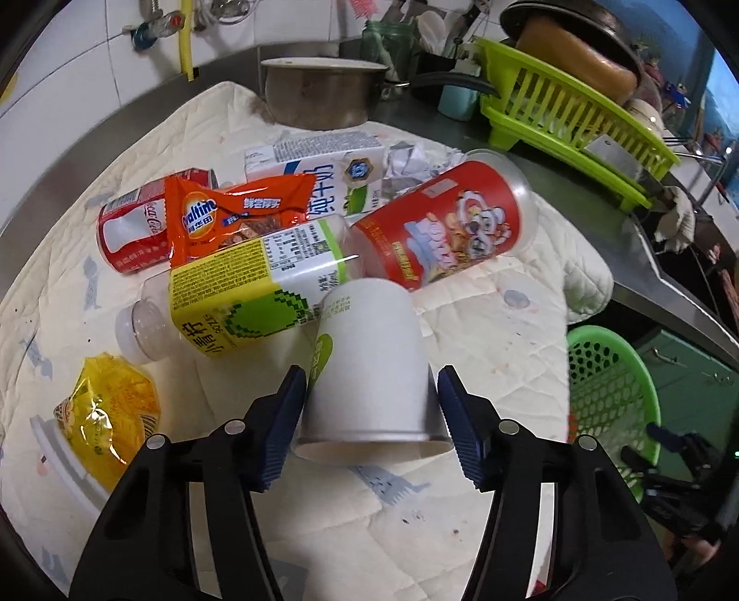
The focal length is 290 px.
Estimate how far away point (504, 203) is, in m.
0.165
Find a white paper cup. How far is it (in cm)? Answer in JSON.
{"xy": [370, 370], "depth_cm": 10.5}
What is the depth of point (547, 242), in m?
0.252
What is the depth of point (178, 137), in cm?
27.9
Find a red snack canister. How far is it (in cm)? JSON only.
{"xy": [444, 222], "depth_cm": 16.0}
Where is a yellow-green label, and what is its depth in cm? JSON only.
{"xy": [250, 296], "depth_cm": 13.5}
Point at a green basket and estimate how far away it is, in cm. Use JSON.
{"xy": [610, 379], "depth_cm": 31.8}
